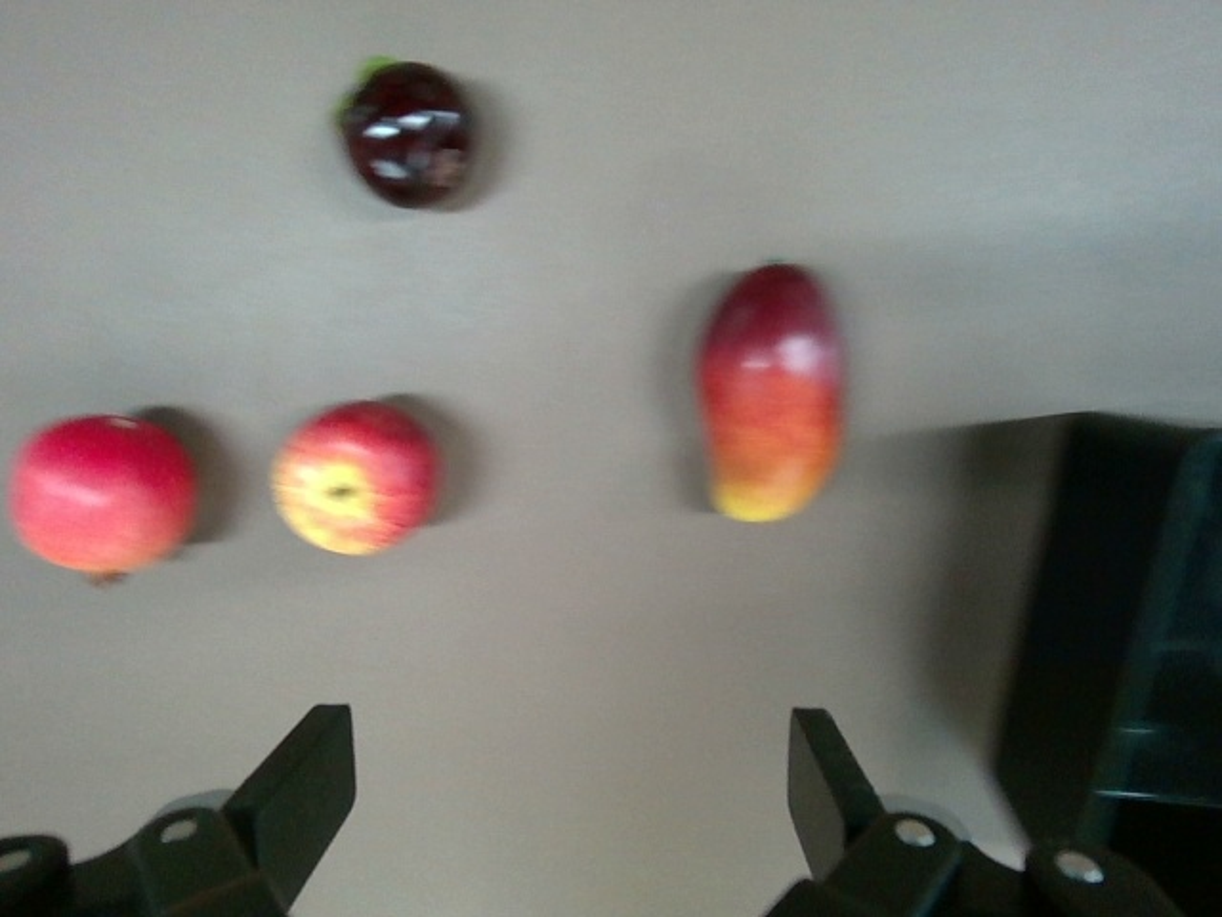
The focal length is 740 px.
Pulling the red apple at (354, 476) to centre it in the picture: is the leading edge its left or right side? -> right
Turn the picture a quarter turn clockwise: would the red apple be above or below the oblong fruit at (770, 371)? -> above
